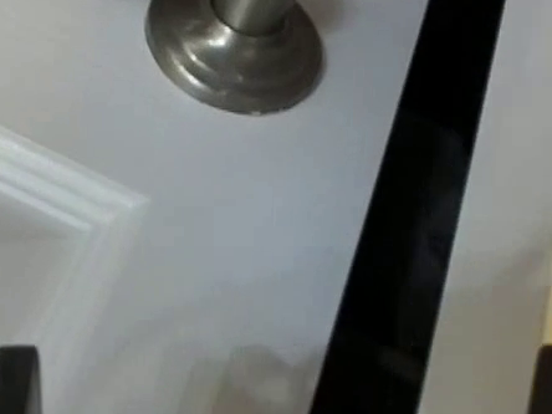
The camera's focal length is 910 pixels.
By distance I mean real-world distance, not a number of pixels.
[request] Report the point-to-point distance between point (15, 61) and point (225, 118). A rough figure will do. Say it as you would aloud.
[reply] seven centimetres
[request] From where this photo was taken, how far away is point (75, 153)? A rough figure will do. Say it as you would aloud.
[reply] twenty-nine centimetres
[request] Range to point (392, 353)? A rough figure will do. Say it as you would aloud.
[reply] twenty-nine centimetres
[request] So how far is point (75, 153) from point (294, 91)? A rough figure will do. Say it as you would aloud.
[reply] nine centimetres
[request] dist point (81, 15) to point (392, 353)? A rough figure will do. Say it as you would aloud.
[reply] sixteen centimetres
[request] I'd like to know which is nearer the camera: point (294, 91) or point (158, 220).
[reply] point (158, 220)
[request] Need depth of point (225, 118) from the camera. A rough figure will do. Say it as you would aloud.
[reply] thirty-two centimetres
